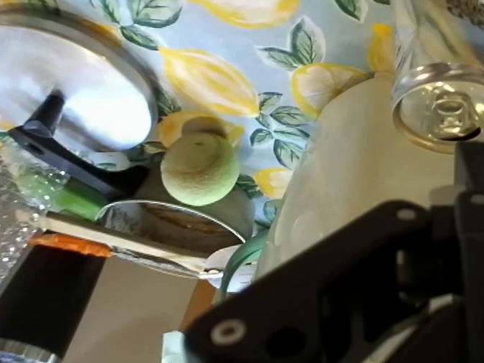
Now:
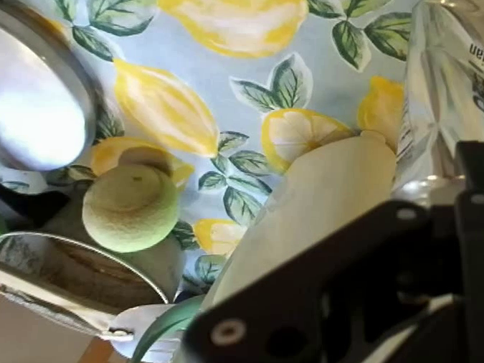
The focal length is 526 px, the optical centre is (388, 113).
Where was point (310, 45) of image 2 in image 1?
[314, 7]
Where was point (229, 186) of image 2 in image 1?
[275, 139]
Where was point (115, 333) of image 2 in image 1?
[209, 272]
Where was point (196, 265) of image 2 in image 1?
[264, 210]
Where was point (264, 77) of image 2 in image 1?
[283, 41]
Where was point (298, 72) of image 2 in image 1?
[310, 32]
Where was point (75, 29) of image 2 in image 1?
[123, 28]
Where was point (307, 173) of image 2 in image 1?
[335, 116]
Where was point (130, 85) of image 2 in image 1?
[177, 67]
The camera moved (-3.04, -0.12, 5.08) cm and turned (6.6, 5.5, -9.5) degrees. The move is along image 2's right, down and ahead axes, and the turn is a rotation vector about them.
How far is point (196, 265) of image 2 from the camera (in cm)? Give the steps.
Match in image 1: (264, 210)
Lens distortion: small
Without the rotation = (264, 210) rotated by (-6.6, -5.5, 9.5) degrees = (185, 250)
Disparity in y = 250 − 265 = -15 px
Pixels from centre = 250 − 113 = 137 px
Depth = (focal length × move down − pixels from centre × move ahead) / disparity = (526 × (-0.12) − 137 × 5.08) / (-15) = (-63.12 − 695.96) / (-15) = -759.08 / (-15) = 50.6 cm
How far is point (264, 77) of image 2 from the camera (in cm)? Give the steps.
Match in image 1: (283, 41)
Lens distortion: small
Without the rotation = (283, 41) rotated by (-6.6, -5.5, 9.5) degrees = (240, 80)
Disparity in x = 240 − 264 = -24 px
Pixels from centre = 240 − 388 = -148 px
Depth = (focal length × move right − pixels from centre × move ahead) / disparity = (526 × (-3.04) − (-148) × 5.08) / (-24) = (-1599.04 − (-751.84)) / (-24) = -847.2 / (-24) = 35.3 cm
